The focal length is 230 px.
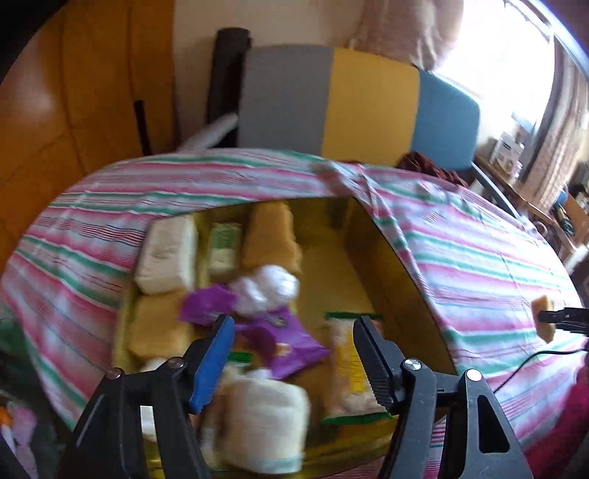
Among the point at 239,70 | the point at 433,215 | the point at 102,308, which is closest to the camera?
the point at 102,308

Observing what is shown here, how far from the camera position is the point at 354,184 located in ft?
1.290

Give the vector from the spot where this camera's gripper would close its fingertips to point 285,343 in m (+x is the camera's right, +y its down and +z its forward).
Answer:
(-0.006, 0.033, 0.040)

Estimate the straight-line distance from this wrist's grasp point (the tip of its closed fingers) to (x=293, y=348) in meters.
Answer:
0.055

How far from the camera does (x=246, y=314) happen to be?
20.4 centimetres

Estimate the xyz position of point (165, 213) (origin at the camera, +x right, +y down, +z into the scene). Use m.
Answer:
(-0.213, -0.074, 0.331)

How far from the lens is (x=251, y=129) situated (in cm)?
86.6

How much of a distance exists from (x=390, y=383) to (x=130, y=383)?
95mm

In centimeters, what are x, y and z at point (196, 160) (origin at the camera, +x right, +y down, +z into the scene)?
(-22.1, -22.1, 44.8)

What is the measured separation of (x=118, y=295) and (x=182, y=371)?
241mm

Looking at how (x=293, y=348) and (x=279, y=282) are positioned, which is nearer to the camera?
(x=293, y=348)

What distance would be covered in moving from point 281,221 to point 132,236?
24.6 cm

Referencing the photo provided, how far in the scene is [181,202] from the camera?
0.354 m

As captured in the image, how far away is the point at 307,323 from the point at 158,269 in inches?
6.33

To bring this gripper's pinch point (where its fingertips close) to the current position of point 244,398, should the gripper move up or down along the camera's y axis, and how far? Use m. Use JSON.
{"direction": "down", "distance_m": 0.059}

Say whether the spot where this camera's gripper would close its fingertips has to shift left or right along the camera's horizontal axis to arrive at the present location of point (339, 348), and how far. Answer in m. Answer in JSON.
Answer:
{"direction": "right", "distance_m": 0.041}

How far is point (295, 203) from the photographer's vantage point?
0.928 ft

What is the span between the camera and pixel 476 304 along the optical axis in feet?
0.813

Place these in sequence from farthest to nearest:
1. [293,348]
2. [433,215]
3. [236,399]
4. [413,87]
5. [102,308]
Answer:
[413,87]
[433,215]
[102,308]
[293,348]
[236,399]

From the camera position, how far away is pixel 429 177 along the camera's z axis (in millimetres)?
486

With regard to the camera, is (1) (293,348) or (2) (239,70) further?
(2) (239,70)

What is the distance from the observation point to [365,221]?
0.273 m

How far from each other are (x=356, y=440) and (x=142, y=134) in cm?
128.0

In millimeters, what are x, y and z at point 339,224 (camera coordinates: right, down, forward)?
(66, -48, 317)

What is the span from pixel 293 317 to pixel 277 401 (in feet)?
0.270

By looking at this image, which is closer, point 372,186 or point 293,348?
point 293,348

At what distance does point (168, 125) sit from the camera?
971mm
